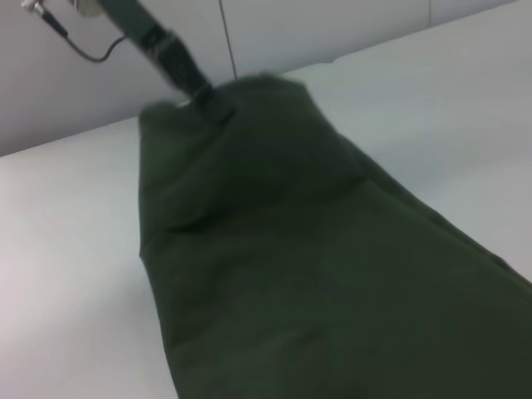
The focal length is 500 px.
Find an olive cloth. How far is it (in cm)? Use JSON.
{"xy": [307, 282], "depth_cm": 36.6}
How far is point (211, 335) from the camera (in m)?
0.34
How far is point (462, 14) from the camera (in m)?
0.94
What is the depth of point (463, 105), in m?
0.60
